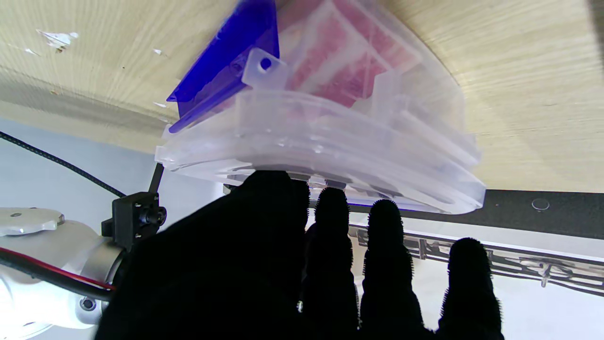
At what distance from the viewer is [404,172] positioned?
0.297 feet

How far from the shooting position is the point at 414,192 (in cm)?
10.2

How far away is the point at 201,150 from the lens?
4.39 inches

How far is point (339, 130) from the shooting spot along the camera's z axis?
0.250 feet

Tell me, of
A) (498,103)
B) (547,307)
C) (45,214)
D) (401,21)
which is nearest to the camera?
(401,21)

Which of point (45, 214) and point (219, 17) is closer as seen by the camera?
point (219, 17)

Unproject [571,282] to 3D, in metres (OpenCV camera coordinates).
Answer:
(0.375, 0.159, 0.360)

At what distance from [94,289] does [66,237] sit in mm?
78

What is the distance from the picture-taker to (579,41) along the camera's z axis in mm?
111

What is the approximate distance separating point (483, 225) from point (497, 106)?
1.151ft

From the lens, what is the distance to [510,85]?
0.494 feet

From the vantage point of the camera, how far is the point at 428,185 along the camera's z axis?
0.326 ft

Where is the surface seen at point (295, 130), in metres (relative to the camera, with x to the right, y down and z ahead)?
(-0.004, -0.012, 0.074)

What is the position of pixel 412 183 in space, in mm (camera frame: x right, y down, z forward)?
(39, 5, 96)

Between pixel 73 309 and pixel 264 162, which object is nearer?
pixel 264 162

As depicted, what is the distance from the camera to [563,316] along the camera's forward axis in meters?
0.36

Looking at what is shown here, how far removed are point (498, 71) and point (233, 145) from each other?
0.15 m

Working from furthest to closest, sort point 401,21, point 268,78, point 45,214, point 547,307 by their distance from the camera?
point 547,307 > point 45,214 > point 401,21 > point 268,78

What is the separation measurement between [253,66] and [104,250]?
238 mm

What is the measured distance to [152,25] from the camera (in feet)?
0.48

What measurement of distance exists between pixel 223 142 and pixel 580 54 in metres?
0.17

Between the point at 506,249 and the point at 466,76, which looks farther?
the point at 506,249
